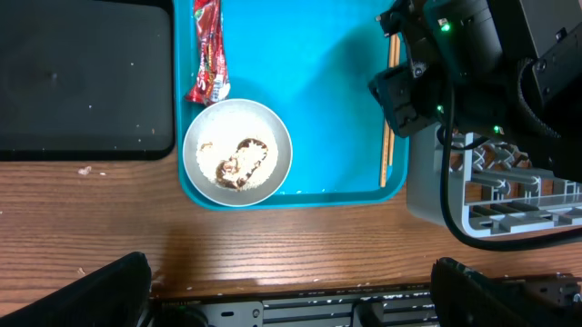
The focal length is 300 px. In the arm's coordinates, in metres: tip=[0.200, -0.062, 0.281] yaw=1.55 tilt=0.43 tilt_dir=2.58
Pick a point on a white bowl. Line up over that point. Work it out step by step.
White bowl: pixel (237, 152)
Going straight down, the gripper lands at: (239, 173)
Gap right in the image ≈ -0.003 m
Gap up in the image ≈ 0.025 m
Image right, in the arm's axes = (cos(yaw), sin(yaw)) = (cos(1.55), sin(1.55)) = (0.021, 1.000)
Image up, in the arm's axes = (-sin(yaw), cos(yaw)) = (-1.000, 0.021)
Move = gap right * image right + gap up * image up = -0.003 * (0.021, 1.000) + 0.025 * (-1.000, 0.021) = (-0.025, -0.002) m
Target = tip + move = (0.200, -0.062) + (-0.025, -0.002) = (0.175, -0.064) m
Distance to move = sqrt((-0.025)^2 + (-0.002)^2) = 0.025 m
Lined up before moving (within 0.02 m)? 0.025 >= 0.02, so no
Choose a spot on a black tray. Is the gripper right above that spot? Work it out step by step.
Black tray: pixel (86, 77)
Going straight down, the gripper lands at: (239, 173)
Gap right in the image ≈ -0.167 m
Gap up in the image ≈ 0.108 m
Image right, in the arm's axes = (cos(yaw), sin(yaw)) = (cos(1.55), sin(1.55)) = (0.021, 1.000)
Image up, in the arm's axes = (-sin(yaw), cos(yaw)) = (-1.000, 0.021)
Move = gap right * image right + gap up * image up = -0.167 * (0.021, 1.000) + 0.108 * (-1.000, 0.021) = (-0.112, -0.165) m
Target = tip + move = (0.200, -0.062) + (-0.112, -0.165) = (0.088, -0.227) m
Distance to move = sqrt((-0.112)^2 + (-0.165)^2) = 0.199 m
Lined up (within 0.02 m)? 0.199 >= 0.02, so no
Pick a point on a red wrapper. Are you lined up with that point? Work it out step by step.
Red wrapper: pixel (208, 50)
Going straight down, the gripper lands at: (239, 173)
Gap right in the image ≈ -0.034 m
Gap up in the image ≈ 0.135 m
Image right, in the arm's axes = (cos(yaw), sin(yaw)) = (cos(1.55), sin(1.55)) = (0.021, 1.000)
Image up, in the arm's axes = (-sin(yaw), cos(yaw)) = (-1.000, 0.021)
Move = gap right * image right + gap up * image up = -0.034 * (0.021, 1.000) + 0.135 * (-1.000, 0.021) = (-0.136, -0.031) m
Target = tip + move = (0.200, -0.062) + (-0.136, -0.031) = (0.064, -0.093) m
Distance to move = sqrt((-0.136)^2 + (-0.031)^2) = 0.139 m
Lined up (within 0.02 m)? 0.139 >= 0.02, so no
